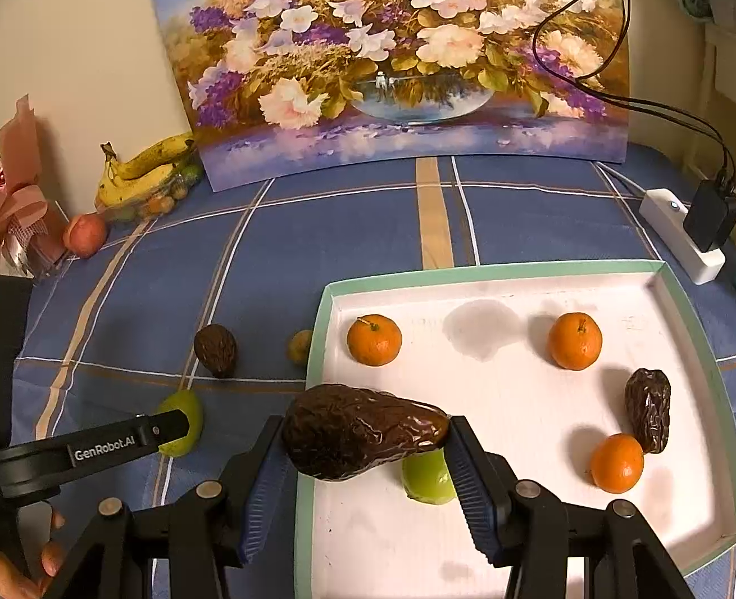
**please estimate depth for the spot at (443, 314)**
Maybe 9.9 inches.

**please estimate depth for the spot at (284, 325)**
Maybe 10.7 inches.

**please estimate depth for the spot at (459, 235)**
Maybe 11.7 inches.

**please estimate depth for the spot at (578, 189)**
Maybe 12.9 inches.

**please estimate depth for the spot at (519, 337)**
Maybe 8.9 inches.

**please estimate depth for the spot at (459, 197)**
Maybe 13.1 inches.

